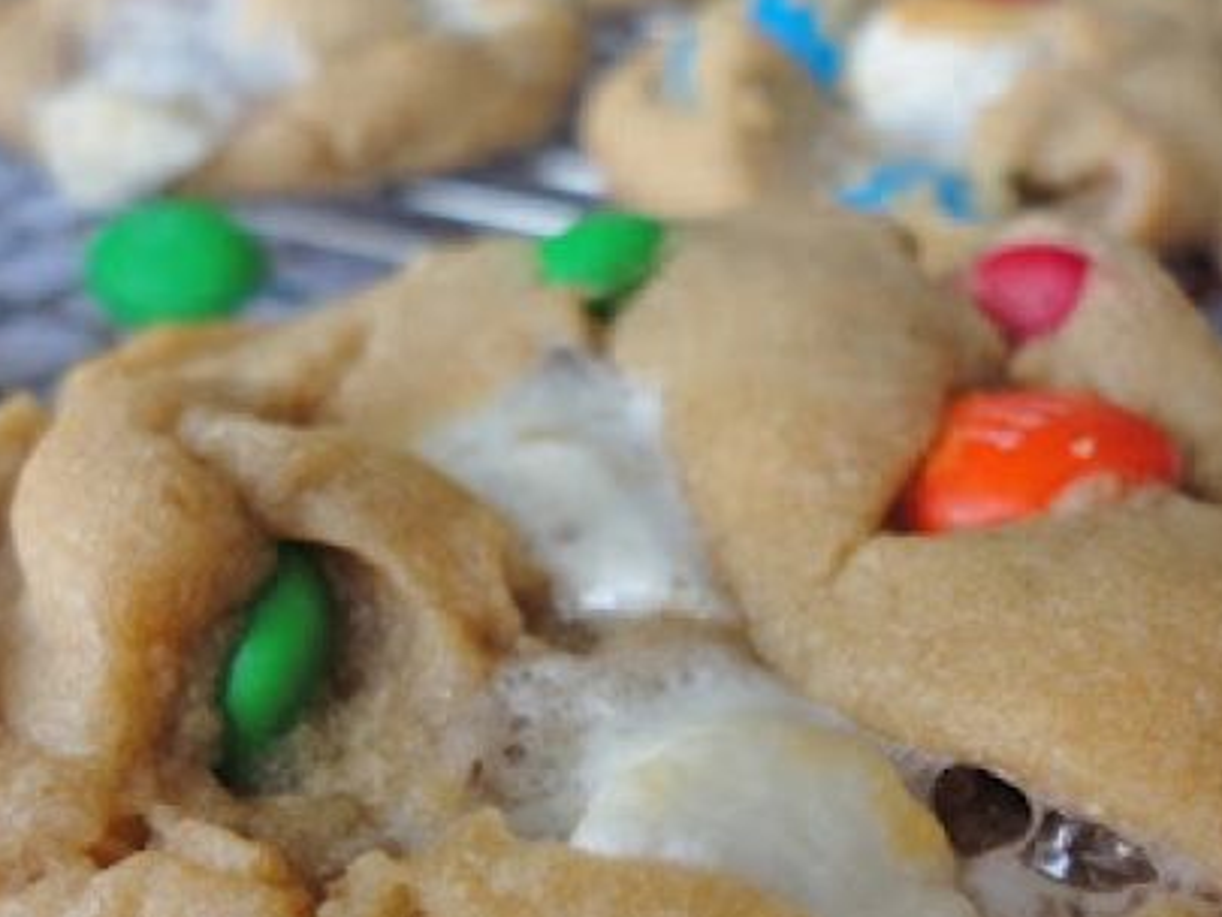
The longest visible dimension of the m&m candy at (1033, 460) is 1.4 centimeters.
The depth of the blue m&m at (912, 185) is 23.3 centimeters.
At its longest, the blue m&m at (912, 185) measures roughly 1.1 centimeters.
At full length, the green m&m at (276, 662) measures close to 1.3 centimeters.
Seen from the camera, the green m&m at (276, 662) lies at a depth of 14.8 centimeters.
